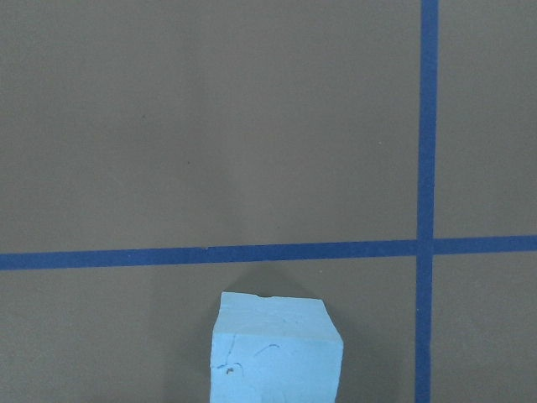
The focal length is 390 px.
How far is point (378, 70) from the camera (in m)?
0.224
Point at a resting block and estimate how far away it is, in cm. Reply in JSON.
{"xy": [277, 353], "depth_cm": 17.9}
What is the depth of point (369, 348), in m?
0.243
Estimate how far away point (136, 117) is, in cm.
22.3
